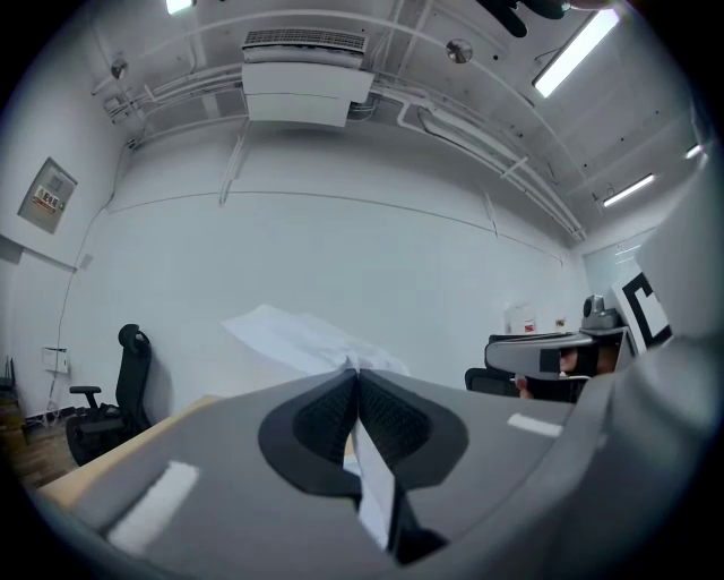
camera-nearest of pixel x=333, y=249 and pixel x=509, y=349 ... pixel x=509, y=349
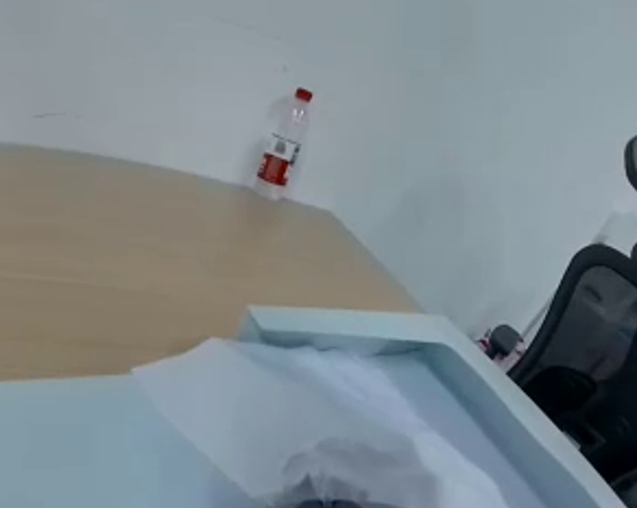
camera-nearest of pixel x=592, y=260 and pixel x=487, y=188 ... pixel x=592, y=260
